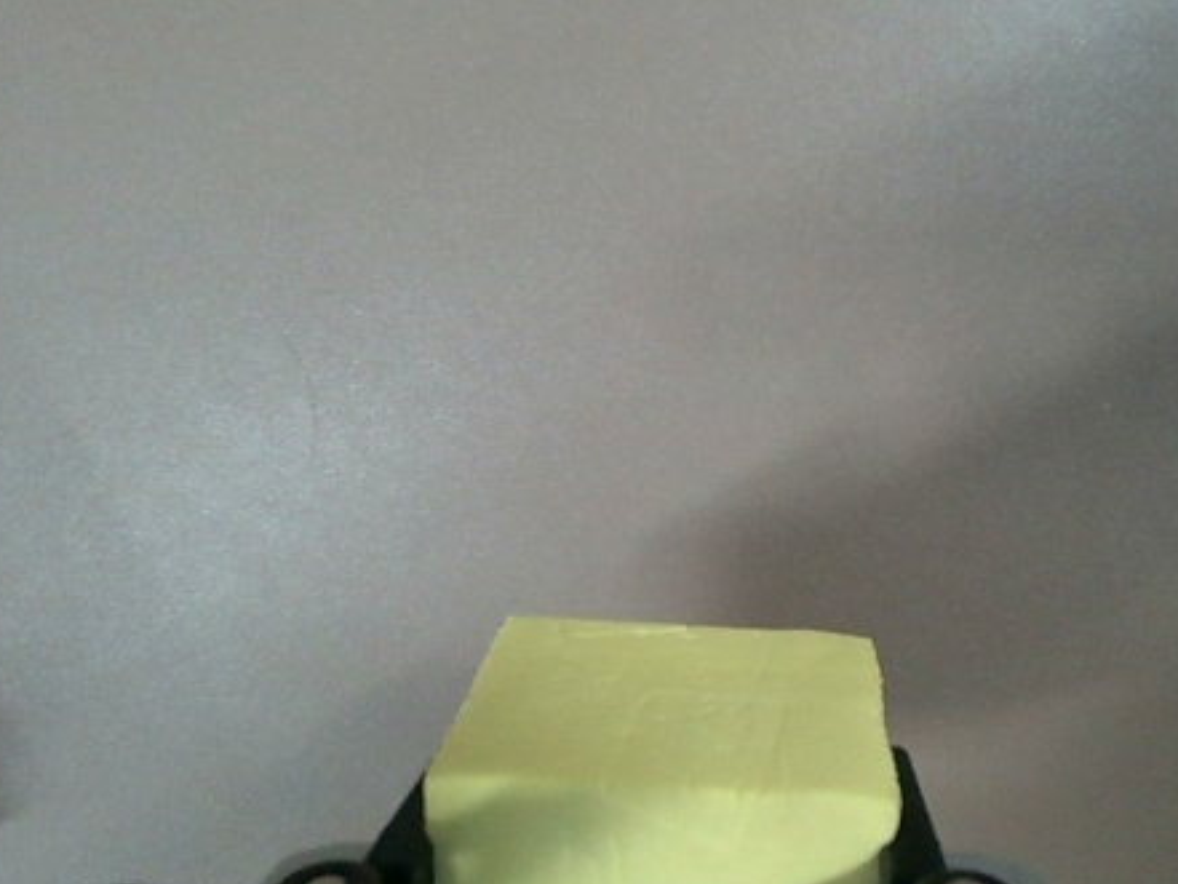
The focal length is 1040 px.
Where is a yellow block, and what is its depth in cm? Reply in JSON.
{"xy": [666, 805], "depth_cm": 12.4}
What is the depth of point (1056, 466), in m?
0.257
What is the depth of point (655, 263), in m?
0.248
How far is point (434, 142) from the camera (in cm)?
24.3
